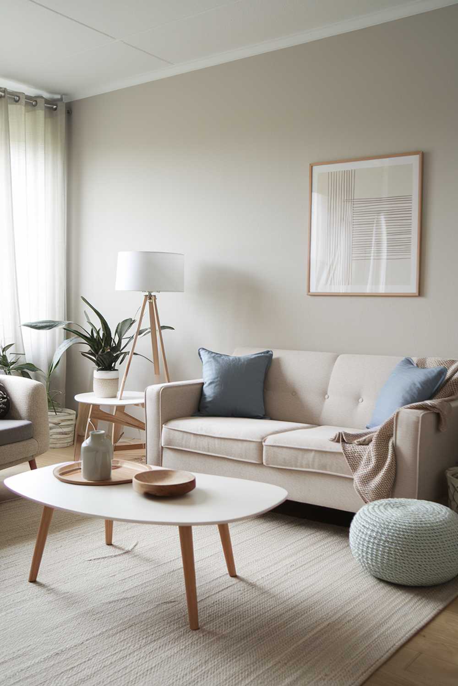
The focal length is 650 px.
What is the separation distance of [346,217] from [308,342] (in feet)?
2.59

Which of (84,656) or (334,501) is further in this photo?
(334,501)

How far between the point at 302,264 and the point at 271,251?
0.25 meters

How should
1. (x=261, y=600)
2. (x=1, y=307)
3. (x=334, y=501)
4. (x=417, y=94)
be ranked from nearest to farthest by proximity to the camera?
(x=261, y=600) → (x=334, y=501) → (x=417, y=94) → (x=1, y=307)

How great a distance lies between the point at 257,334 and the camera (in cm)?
426

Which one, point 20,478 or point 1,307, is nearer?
point 20,478

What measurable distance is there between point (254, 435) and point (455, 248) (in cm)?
147

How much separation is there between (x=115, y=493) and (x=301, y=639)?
31.3 inches

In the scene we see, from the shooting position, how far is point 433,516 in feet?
8.11

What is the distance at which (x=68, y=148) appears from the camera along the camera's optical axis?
5250 millimetres

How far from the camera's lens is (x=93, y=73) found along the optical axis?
15.5ft

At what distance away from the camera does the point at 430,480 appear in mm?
2836

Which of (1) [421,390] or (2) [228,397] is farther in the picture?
(2) [228,397]

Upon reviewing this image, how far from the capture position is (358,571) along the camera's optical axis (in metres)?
2.61

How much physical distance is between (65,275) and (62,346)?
96cm

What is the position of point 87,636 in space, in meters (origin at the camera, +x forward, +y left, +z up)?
(2.05, 0.45, -0.93)

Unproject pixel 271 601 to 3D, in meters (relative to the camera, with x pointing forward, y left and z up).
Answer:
(2.32, -0.15, -0.92)

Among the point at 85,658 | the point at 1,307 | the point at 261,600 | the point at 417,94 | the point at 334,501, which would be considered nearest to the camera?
the point at 85,658

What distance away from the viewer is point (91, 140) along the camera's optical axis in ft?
16.8

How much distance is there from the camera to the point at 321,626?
7.04 feet

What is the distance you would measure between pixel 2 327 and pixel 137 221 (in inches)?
50.0

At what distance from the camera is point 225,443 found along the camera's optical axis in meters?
3.29

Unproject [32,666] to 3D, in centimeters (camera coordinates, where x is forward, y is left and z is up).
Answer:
(187, 57, -93)
